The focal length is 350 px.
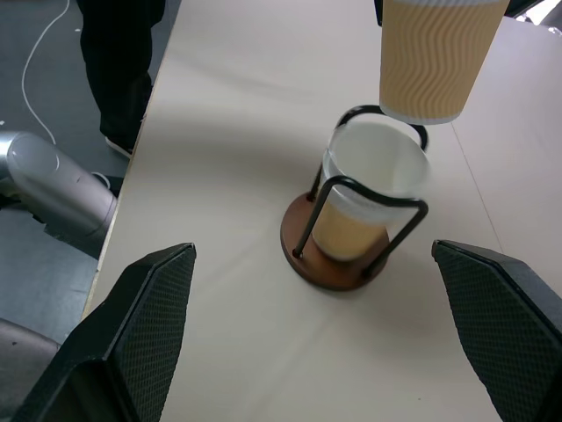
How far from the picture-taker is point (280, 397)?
0.825 ft

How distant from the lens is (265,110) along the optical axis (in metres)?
0.414

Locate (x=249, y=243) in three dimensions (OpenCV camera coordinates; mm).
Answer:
(-26, 31, 318)

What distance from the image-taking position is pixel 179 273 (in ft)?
0.292

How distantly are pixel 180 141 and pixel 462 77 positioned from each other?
0.267m

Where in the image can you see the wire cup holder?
(335,258)

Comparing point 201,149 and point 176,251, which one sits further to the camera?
point 201,149

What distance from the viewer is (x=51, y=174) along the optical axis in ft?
1.379

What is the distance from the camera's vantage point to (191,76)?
42.1 cm

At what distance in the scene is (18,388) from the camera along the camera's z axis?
341mm

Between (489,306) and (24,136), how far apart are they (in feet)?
1.627

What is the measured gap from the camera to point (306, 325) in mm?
286

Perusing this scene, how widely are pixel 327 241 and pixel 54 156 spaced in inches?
14.62

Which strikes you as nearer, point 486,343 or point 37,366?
point 486,343

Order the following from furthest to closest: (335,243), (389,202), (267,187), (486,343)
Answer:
(267,187)
(335,243)
(389,202)
(486,343)

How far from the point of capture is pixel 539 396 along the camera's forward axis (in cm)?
6.2

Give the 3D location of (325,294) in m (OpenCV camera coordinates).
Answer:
(0.042, 0.073, 0.303)

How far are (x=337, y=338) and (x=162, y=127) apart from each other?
0.274 meters
